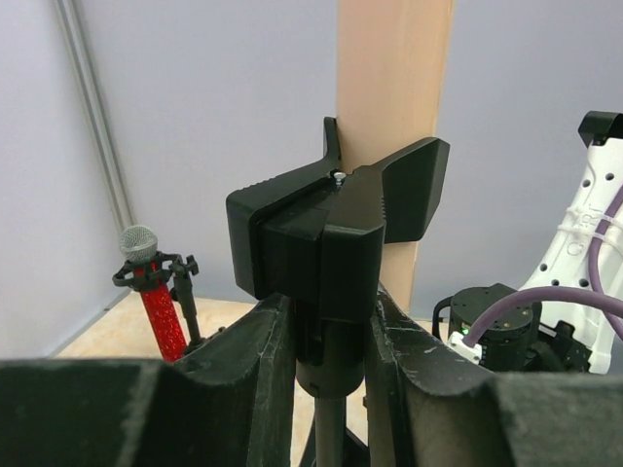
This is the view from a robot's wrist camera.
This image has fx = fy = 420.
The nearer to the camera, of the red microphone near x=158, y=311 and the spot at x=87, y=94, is the red microphone near x=158, y=311.
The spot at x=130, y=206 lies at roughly 89 cm from the camera.
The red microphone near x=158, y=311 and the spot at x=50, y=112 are 40 cm apart.
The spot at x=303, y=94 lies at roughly 69 cm from the camera.
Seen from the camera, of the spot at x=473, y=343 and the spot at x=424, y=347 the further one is the spot at x=473, y=343.
